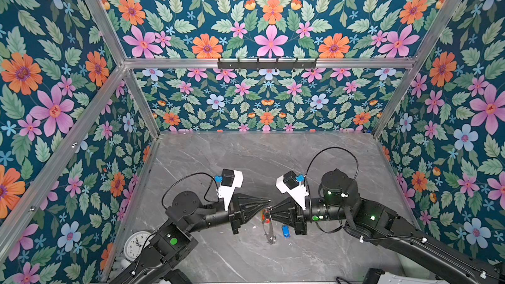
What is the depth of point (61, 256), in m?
0.683
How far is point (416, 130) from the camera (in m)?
0.978
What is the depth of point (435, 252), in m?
0.437
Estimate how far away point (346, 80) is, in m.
1.037
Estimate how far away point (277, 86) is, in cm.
105.9
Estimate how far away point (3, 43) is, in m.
0.523
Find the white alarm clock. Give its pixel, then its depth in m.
(137, 241), 0.836 m
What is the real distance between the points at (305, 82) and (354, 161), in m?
0.445
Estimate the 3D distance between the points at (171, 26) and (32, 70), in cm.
44.6
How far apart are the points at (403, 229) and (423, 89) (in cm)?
73.2
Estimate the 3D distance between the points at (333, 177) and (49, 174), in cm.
70.5
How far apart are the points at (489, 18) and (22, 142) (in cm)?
131.0
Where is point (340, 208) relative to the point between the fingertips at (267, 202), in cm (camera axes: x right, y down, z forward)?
15.5, -0.1, -7.5
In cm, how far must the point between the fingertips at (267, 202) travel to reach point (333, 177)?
17.3
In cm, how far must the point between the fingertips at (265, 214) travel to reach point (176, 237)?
22.3
